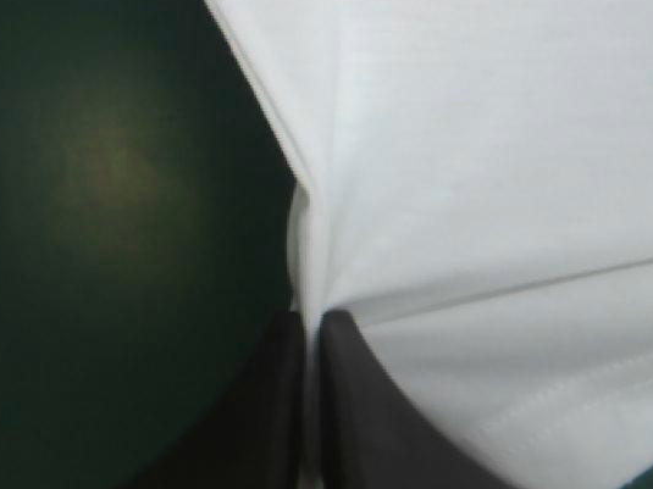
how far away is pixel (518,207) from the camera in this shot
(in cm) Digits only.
15.6
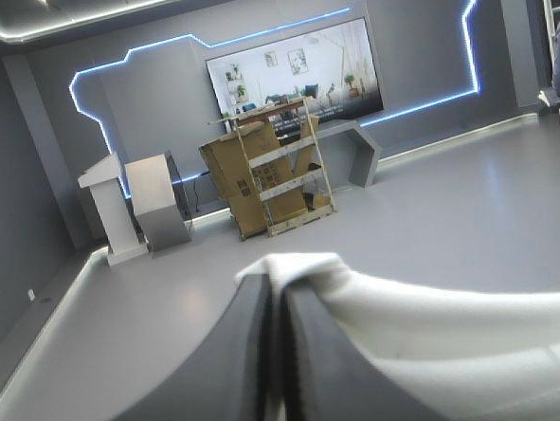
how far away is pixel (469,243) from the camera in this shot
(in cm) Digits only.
336.1
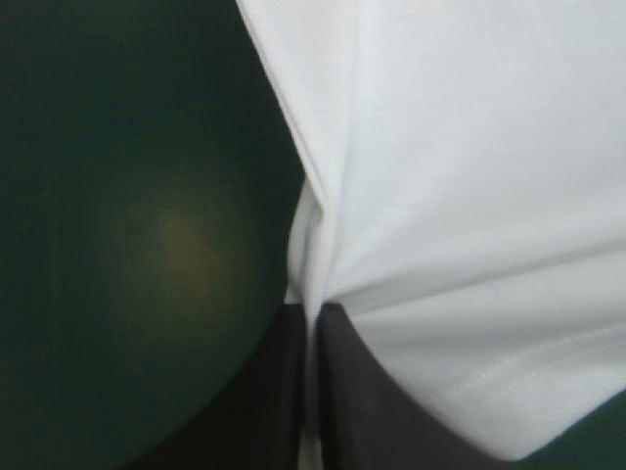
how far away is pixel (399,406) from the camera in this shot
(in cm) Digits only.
7.4
